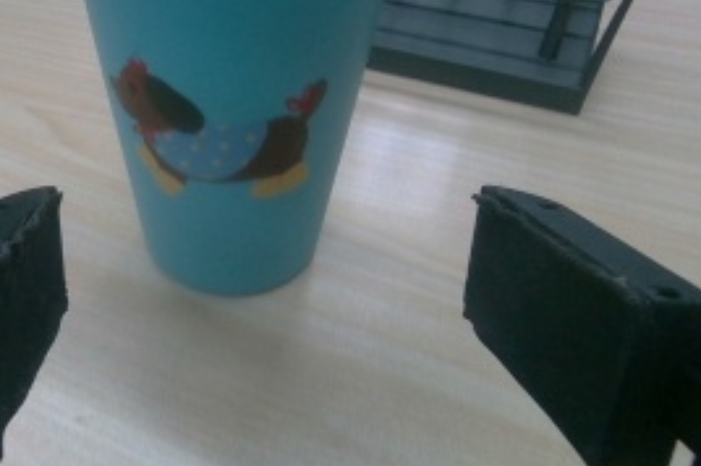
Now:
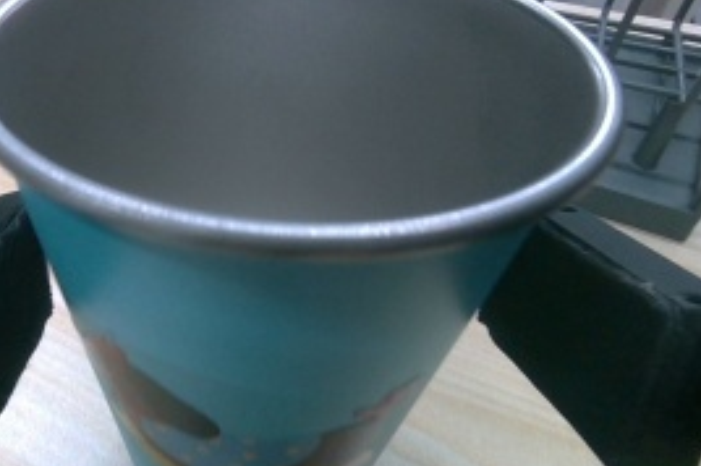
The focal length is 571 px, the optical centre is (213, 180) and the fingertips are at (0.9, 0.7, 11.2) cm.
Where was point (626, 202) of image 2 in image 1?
[534, 87]
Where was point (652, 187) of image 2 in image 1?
[553, 73]
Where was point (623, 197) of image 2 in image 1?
[533, 83]
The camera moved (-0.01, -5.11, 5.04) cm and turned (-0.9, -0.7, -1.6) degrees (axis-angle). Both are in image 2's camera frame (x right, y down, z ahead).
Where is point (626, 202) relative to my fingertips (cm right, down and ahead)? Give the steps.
Match in image 1: (534, 87)
Lens distortion: small
Without the rotation = (534, 87) rotated by (0.9, 0.7, 1.6) degrees = (547, 86)
Parallax in y = 86 − 202 = -116 px
Pixels from centre = 86 − 180 = -94 px
Depth = (focal length × move down − pixels from centre × move ahead) ÷ parallax = (571 × (-5.11) − (-94) × 5.04) ÷ (-116) = (-2917.81 − (-473.76)) ÷ (-116) = -2444.05 ÷ (-116) = 21.1 cm
Right of the camera ≈ 15.4 cm
Down from the camera ≈ 0.9 cm
From the fingertips = (right, down, depth) − fingertips = (15.4, 0.9, 21.1) − (0.9, 0.7, 11.2) = (14.5, 0.2, 9.9) cm
Would the fingertips close on that exact spot? no
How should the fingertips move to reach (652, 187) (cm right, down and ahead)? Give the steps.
Match in image 1: (553, 73)
Lens distortion: small
Without the rotation = (553, 73) rotated by (0.9, 0.7, 1.6) degrees = (567, 73)
Parallax in y = 73 − 187 = -114 px
Pixels from centre = 73 − 180 = -107 px
Depth = (focal length × move down − pixels from centre × move ahead) ÷ parallax = (571 × (-5.11) − (-107) × 5.04) ÷ (-114) = (-2917.81 − (-539.28)) ÷ (-114) = -2378.53 ÷ (-114) = 20.9 cm
Right of the camera ≈ 16.3 cm
Down from the camera ≈ 0.3 cm
From the fingertips = (right, down, depth) − fingertips = (16.3, 0.3, 20.9) − (0.9, 0.7, 11.2) = (15.4, -0.4, 9.7) cm
Would the fingertips close on that exact spot? no
